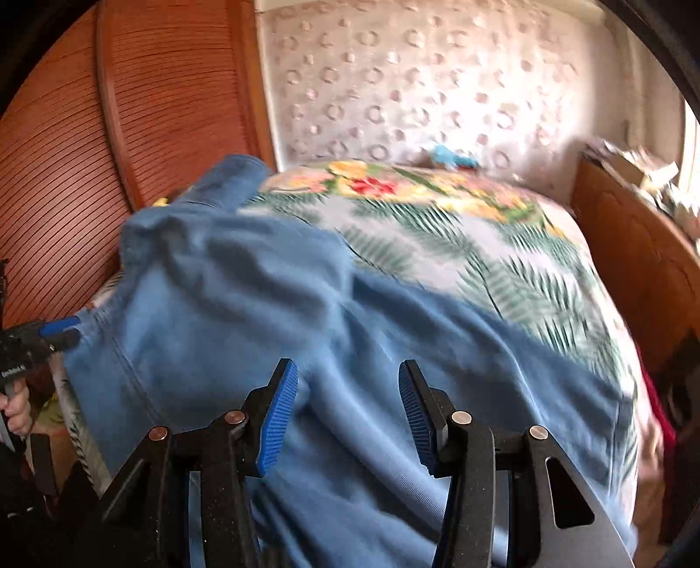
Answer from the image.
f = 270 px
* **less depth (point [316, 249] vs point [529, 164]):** Point [316, 249].
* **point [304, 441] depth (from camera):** 16 cm.
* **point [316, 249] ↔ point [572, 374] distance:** 28 cm.
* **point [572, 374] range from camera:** 18 cm.
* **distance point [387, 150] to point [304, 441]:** 203 cm.
